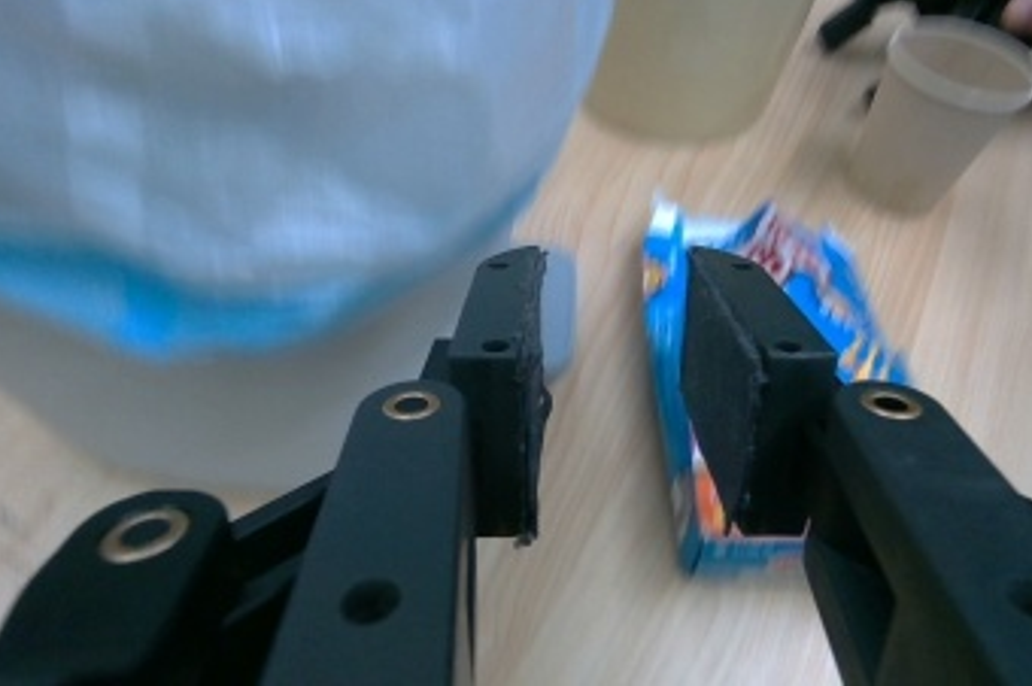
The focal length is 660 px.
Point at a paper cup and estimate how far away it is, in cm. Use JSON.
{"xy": [951, 95], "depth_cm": 31.6}
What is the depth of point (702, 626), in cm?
23.3
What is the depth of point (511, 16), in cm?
11.3
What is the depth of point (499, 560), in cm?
24.3
